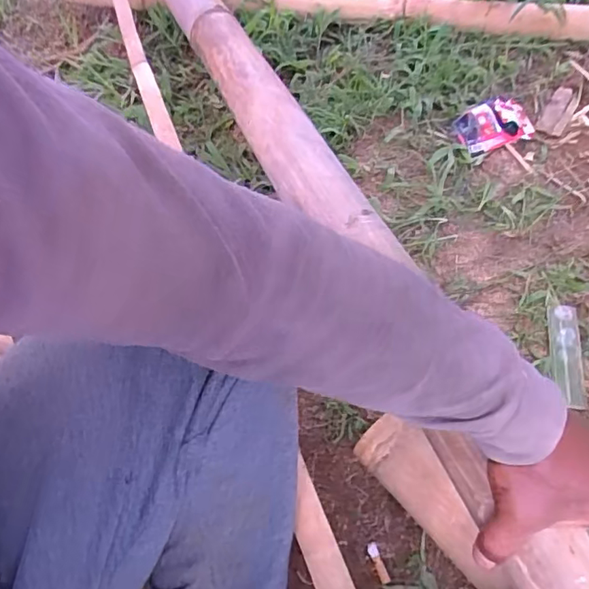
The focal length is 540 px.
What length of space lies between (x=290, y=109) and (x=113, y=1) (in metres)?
0.703

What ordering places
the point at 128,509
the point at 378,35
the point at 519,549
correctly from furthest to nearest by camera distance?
the point at 378,35 → the point at 519,549 → the point at 128,509

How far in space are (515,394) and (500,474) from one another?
69 mm

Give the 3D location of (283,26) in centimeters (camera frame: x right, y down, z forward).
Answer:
(-2.1, -52.5, 105.0)

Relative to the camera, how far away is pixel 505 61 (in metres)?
1.009

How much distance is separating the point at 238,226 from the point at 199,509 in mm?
226

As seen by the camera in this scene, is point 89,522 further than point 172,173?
Yes

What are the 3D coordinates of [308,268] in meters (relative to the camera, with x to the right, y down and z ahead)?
(0.007, -0.013, 0.262)

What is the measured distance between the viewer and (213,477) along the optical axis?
36.6cm

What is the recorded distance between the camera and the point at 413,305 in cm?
29.4

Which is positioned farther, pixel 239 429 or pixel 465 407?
pixel 239 429

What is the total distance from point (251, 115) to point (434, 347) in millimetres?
492

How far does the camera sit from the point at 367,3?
107.2 centimetres

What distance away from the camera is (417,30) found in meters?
1.040

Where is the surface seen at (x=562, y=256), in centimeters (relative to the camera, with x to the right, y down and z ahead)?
(37.1, -5.3, 74.2)

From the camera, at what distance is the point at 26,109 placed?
0.172 m

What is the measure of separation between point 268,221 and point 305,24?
0.952m

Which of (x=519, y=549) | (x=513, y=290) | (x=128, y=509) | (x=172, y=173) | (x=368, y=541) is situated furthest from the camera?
(x=513, y=290)

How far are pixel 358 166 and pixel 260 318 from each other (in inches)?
26.51

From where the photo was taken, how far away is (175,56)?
3.598 feet

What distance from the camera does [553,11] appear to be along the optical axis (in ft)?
3.386

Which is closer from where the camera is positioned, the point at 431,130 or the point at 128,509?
the point at 128,509

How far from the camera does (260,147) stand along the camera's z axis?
2.187ft
